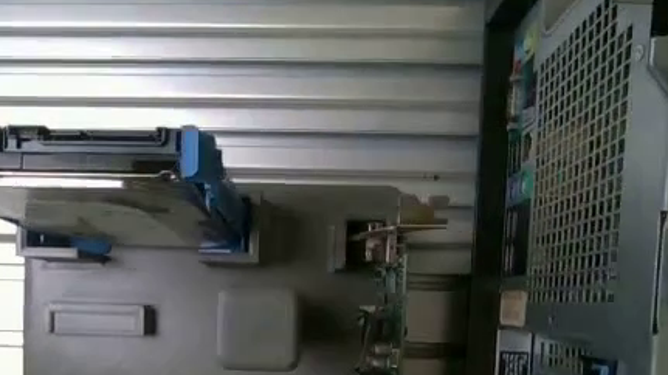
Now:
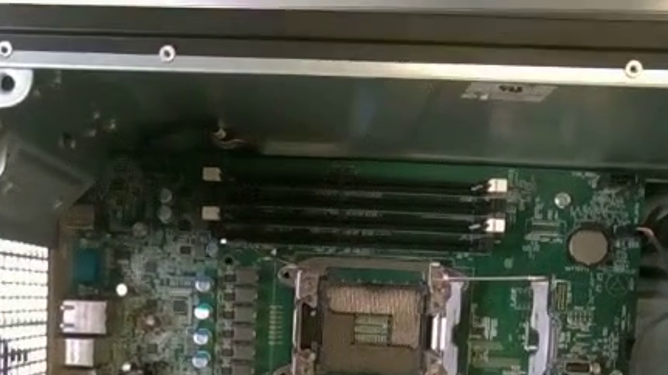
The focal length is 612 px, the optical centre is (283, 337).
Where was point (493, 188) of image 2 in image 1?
out of view
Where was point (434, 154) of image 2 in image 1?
out of view
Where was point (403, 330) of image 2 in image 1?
out of view
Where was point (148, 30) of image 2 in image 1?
out of view
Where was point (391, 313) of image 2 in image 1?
out of view
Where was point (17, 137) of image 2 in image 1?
out of view
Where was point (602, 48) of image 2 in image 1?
out of view
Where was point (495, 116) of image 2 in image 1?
out of view
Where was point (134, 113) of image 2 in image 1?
out of view
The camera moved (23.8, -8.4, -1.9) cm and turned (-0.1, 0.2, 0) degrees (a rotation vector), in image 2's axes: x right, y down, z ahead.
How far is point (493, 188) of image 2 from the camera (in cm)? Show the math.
Same point in image 1: out of view, so can't triangulate
Depth by eye ~ 31.2 cm
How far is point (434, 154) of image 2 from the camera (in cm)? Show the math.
Same point in image 1: out of view, so can't triangulate
Depth by eye ~ 31.7 cm
